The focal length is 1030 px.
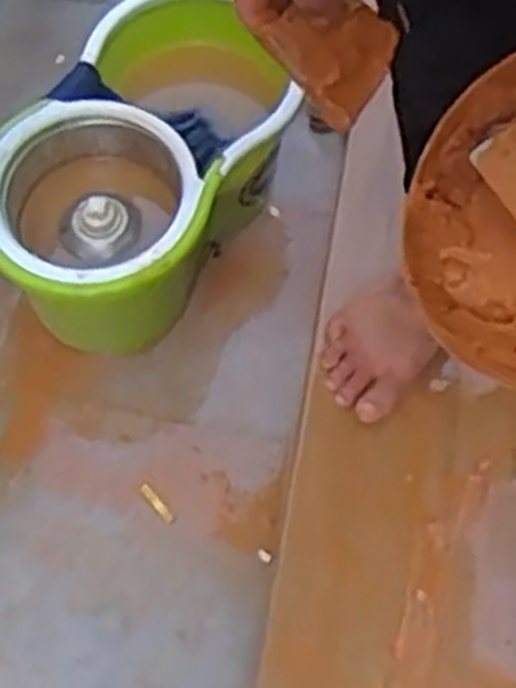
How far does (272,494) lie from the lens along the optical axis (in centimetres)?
119.3

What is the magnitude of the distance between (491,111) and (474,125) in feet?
0.04

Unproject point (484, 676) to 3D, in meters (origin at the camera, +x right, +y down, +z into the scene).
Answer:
(0.200, 0.293, 0.970)

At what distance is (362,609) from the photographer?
1.00 meters

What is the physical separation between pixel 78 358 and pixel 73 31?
1.740ft

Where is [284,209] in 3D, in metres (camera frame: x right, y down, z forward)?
(0.035, -0.180, 1.356)

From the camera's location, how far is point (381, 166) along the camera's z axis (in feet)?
3.84

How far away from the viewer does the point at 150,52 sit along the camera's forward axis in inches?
48.76

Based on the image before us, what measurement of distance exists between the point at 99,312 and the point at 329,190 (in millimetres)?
364

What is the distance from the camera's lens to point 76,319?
4.090 ft

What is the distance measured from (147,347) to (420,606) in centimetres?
45.5

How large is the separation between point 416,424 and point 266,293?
318 millimetres

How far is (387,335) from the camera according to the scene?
1.06 meters

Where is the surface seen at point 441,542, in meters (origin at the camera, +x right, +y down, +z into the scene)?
(0.174, 0.188, 1.026)

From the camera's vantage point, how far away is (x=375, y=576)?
101.3 cm

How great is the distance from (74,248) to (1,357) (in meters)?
0.18

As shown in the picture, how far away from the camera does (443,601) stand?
1.00 meters

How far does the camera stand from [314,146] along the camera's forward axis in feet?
4.61
